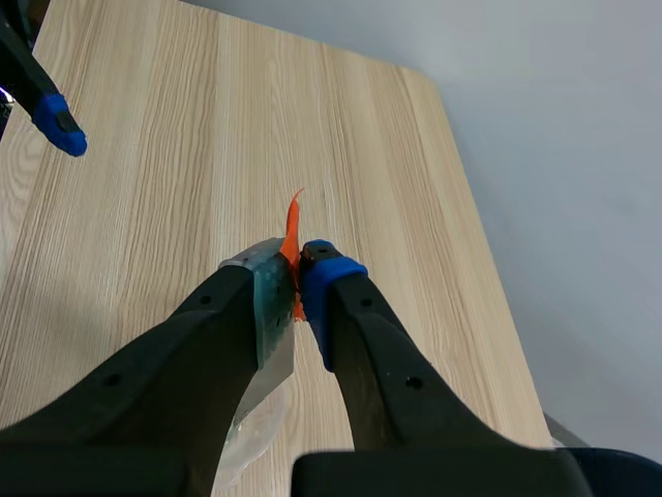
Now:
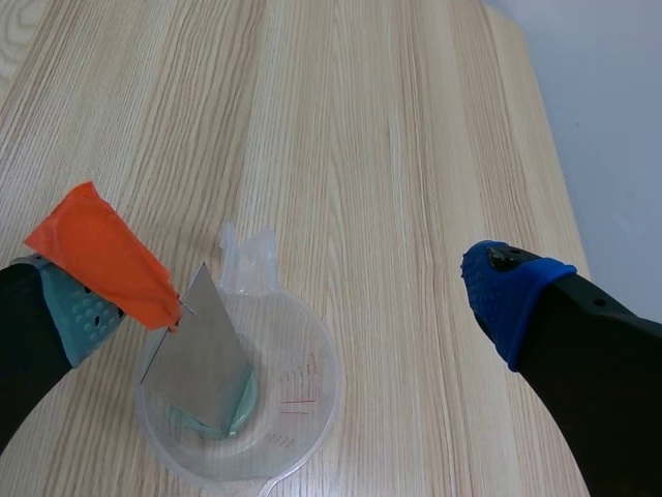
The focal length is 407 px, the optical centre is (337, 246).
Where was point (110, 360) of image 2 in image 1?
hidden
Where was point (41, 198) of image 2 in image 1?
[61, 287]
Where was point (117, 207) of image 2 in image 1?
[117, 287]
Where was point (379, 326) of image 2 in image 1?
hidden
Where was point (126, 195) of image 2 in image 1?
[123, 276]
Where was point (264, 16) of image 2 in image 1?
[215, 112]
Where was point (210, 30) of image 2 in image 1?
[173, 132]
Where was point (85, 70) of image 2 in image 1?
[80, 182]
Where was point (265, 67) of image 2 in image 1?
[219, 156]
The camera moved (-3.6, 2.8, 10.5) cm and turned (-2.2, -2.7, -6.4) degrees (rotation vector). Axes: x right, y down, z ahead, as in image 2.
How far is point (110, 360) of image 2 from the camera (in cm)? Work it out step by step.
Match in image 1: hidden, so can't triangulate
Depth by eye: about 24.2 cm
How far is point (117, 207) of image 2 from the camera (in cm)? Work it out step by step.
Match in image 1: (117, 287)
Lens distortion: small
Corrected for the turn = (117, 287) rotated by (2.2, 2.7, 6.4) degrees = (139, 247)
Parallax in y = 247 - 207 = 40 px
Pixels from centre = 247 - 246 = 1 px
Depth = (focal length * move down - pixels from centre * move ahead) / parallax = (407 * 2.8 - 1 * 10.5) / 40 = (1139.6 - 10.5) / 40 = 1129.1 / 40 = 28.2 cm
